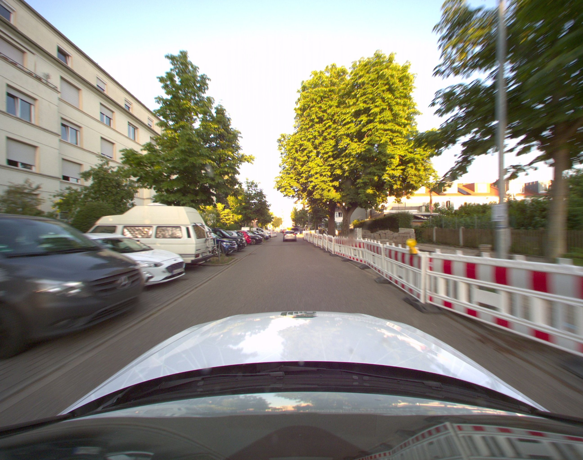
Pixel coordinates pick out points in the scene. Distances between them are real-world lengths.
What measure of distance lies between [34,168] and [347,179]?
21.7 m

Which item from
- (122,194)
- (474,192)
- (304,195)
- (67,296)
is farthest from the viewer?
(474,192)

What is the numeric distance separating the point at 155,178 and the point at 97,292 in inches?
316

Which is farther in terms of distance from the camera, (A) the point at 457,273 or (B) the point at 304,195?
(B) the point at 304,195

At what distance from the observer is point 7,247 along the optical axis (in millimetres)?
2984

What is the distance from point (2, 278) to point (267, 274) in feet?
18.4

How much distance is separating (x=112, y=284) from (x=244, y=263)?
21.8ft

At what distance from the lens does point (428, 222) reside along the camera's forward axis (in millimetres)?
16310

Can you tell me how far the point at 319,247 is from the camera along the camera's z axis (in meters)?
18.1

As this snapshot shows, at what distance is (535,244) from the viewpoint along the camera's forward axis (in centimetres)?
878

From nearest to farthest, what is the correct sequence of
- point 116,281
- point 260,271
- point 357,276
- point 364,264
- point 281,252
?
point 116,281
point 357,276
point 260,271
point 364,264
point 281,252

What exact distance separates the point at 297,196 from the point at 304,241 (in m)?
5.72

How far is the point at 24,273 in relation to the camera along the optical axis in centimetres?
280

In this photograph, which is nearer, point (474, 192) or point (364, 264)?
point (364, 264)

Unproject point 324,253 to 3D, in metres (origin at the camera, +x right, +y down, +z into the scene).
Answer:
(1.81, 1.53, 13.51)

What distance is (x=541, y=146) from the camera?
13.8 feet

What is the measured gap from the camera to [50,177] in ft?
48.1

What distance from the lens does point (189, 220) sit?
8.05 metres

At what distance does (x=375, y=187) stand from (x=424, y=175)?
17.5 feet

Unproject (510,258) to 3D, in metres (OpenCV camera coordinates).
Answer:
(7.36, 1.00, 7.48)

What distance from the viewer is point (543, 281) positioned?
2.66 m

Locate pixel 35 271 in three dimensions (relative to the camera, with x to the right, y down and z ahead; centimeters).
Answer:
(-338, 55, 283)

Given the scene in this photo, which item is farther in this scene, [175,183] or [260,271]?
[175,183]
